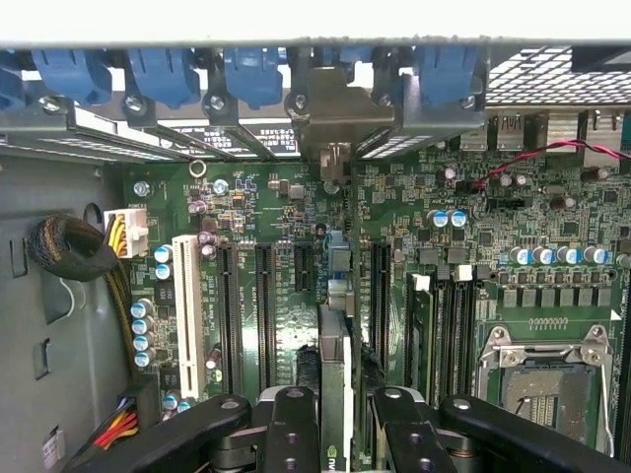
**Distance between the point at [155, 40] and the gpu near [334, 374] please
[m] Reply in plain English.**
roughly 0.107 m

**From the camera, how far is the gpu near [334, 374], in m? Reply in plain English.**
It's roughly 0.128 m from the lens.

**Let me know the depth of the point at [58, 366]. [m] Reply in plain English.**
Roughly 0.163 m.

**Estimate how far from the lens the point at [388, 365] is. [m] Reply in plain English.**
I'd estimate 0.215 m.

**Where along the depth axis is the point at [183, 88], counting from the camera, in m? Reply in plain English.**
Maybe 0.084 m.

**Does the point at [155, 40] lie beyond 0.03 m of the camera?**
Yes.

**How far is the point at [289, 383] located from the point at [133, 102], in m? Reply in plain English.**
0.171 m or so.

